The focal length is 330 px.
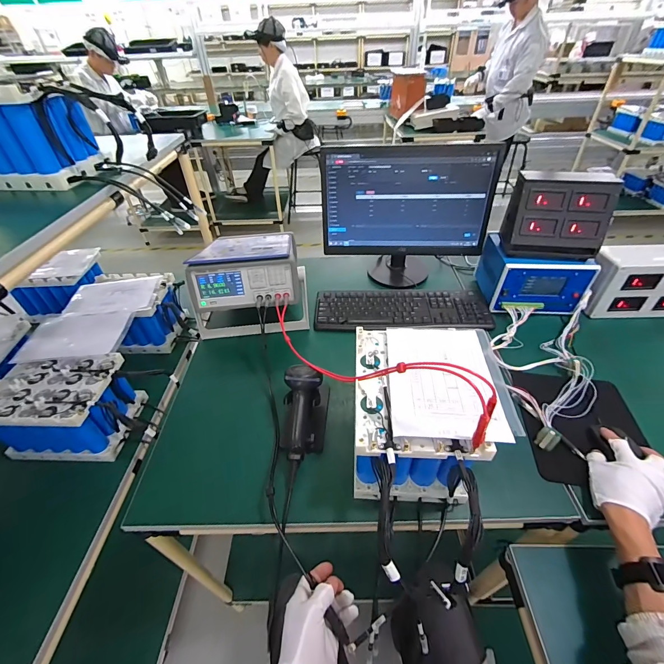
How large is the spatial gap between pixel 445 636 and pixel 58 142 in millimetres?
1129

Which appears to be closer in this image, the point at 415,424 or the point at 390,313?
the point at 415,424

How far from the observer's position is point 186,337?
101.1 cm

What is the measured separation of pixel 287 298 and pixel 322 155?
1.257 feet

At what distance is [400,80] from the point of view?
7.621 ft

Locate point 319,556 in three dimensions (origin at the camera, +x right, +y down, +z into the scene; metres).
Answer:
(-0.035, 0.614, 0.906)

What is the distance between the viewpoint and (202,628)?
0.96m

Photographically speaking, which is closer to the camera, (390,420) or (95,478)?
(390,420)

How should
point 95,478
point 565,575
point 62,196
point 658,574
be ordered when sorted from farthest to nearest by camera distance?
point 95,478 > point 62,196 > point 565,575 > point 658,574

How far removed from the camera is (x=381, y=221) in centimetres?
89.6

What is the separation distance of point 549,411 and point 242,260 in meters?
0.68

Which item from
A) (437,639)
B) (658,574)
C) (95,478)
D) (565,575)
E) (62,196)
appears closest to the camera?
(658,574)

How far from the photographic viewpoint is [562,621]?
1.539 feet

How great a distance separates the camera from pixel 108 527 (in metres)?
0.67

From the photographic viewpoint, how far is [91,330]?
2.649ft

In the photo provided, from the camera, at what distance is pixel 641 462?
501 millimetres

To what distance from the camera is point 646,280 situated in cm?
75.2

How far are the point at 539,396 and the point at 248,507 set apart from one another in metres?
0.59

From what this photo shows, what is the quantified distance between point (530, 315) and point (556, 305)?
7.2 centimetres

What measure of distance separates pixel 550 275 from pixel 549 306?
0.10m

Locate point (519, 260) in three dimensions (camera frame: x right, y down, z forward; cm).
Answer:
(43.5, -16.6, 76.9)

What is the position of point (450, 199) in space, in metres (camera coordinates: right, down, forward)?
(0.301, -0.337, 0.843)
